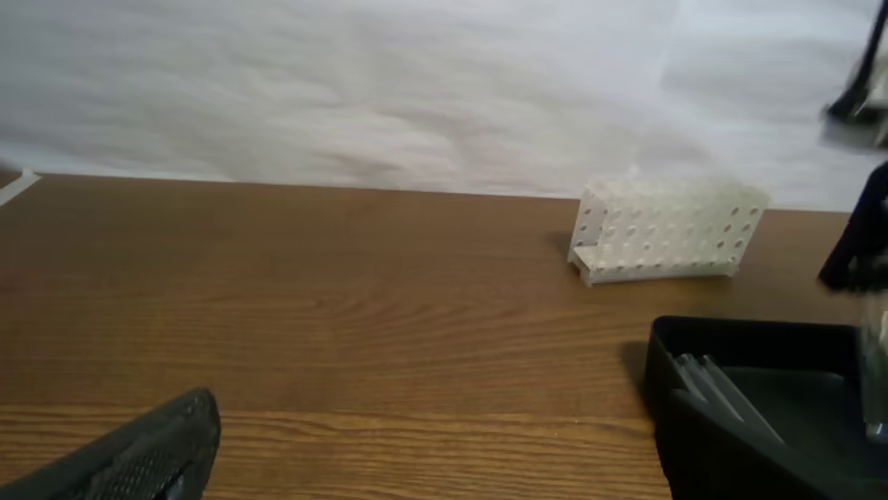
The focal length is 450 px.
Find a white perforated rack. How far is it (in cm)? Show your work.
Position in the image: (661, 228)
Edges: (573, 232), (752, 232)
Apparent span = 752 - 573 = 179 px
Physical span: about 17.9 cm
Depth = focal length * physical span / apparent span = 450 * 17.9 / 179 = 45.0 cm
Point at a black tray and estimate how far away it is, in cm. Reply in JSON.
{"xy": [787, 361], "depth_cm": 35.5}
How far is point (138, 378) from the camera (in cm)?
32.5
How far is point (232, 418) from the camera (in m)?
0.300
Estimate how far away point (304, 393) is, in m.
0.322
